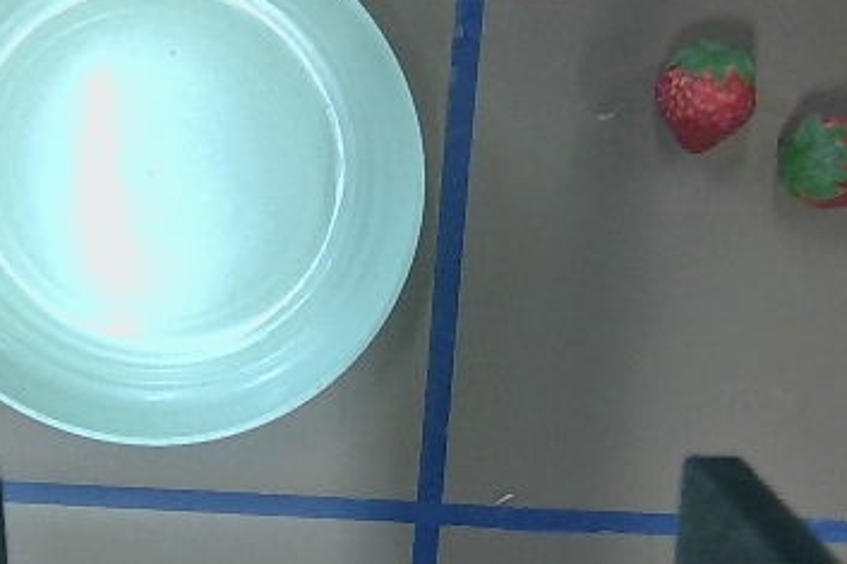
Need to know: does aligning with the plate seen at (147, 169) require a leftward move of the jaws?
Yes
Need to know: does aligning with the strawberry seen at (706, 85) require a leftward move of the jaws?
No
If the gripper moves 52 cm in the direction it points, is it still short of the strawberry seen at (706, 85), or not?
No
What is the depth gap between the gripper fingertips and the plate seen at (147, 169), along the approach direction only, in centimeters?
25.6 cm in the pointing direction.
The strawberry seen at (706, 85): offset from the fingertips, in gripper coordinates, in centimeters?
Shift 13.2 cm right, 3.6 cm up and 22.8 cm forward.
